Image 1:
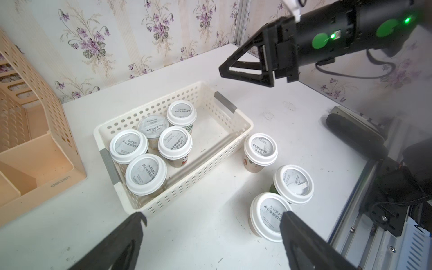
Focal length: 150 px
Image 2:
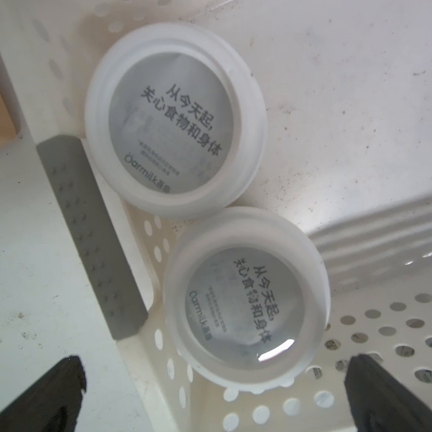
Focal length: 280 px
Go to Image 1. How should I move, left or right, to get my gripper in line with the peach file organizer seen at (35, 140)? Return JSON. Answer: {"value": "left"}
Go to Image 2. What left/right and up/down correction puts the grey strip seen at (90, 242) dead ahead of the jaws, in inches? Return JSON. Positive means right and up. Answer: {"right_in": -1.9, "up_in": 1.1}
